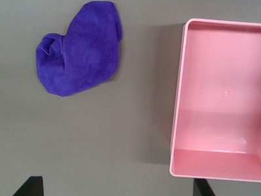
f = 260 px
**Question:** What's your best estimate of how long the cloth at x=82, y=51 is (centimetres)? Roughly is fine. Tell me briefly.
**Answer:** At its longest, the cloth at x=82, y=51 measures roughly 22 cm.

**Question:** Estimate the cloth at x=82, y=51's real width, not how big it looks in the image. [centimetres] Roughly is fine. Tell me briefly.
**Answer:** The cloth at x=82, y=51 is approximately 13 cm in width.

